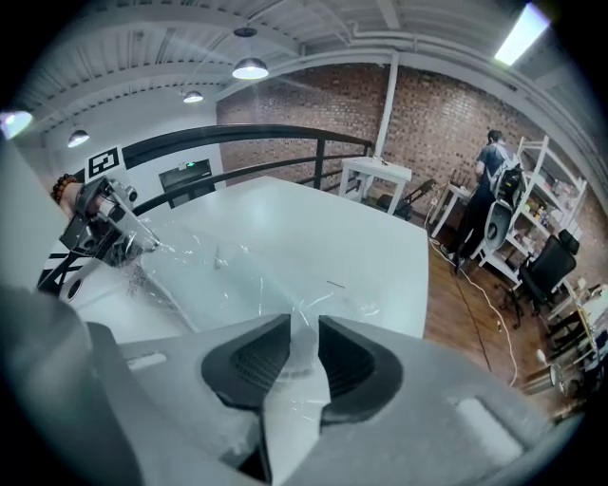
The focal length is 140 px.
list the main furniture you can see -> white tables, office chairs, white shelving unit
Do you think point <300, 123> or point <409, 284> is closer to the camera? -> point <409, 284>
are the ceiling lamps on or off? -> The ceiling lamps are on.
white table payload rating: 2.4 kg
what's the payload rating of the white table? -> 2.4 kg
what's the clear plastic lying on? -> It's lying on a smooth white tabletop.
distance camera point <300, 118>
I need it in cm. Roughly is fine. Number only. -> 237
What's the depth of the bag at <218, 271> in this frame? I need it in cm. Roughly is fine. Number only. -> 19
